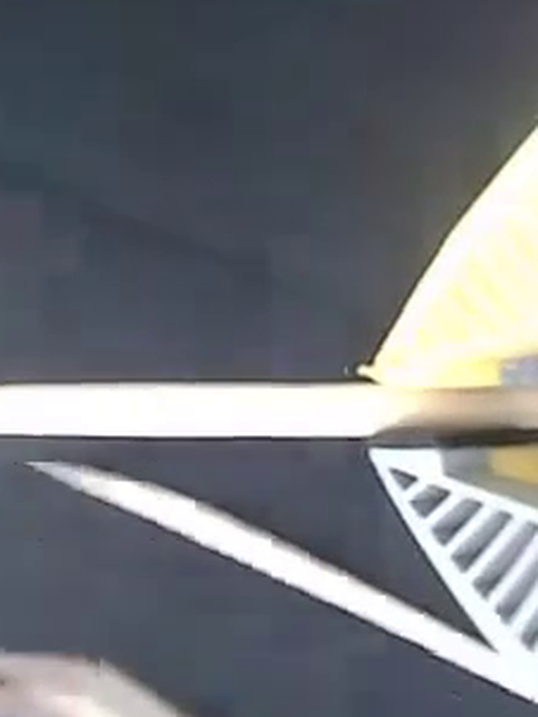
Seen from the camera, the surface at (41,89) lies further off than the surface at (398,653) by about 9 cm.
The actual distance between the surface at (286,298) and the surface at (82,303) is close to 9 cm.
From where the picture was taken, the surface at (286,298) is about 37 cm away.
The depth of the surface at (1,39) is 44 cm.
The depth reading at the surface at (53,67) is 43 cm.
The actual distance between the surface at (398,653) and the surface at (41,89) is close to 26 cm.
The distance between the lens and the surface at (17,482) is 42 cm.
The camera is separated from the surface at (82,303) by 41 cm.
